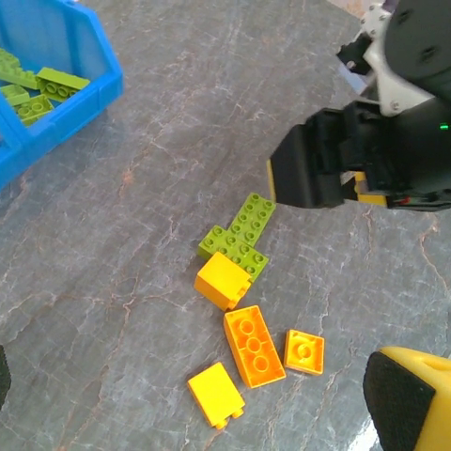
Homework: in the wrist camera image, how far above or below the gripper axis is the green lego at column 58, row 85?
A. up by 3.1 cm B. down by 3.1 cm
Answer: A. up by 3.1 cm
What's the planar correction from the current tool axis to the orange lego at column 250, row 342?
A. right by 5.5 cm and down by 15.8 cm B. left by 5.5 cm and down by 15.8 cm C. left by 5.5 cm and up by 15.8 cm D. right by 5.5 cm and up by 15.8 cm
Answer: A. right by 5.5 cm and down by 15.8 cm
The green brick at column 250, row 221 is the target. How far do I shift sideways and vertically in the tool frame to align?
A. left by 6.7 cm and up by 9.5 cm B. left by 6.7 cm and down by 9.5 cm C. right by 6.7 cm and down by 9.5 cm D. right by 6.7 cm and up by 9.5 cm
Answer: C. right by 6.7 cm and down by 9.5 cm
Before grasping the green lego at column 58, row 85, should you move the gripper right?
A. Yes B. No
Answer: B. No
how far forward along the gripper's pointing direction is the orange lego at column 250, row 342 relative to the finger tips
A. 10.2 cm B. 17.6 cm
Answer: B. 17.6 cm
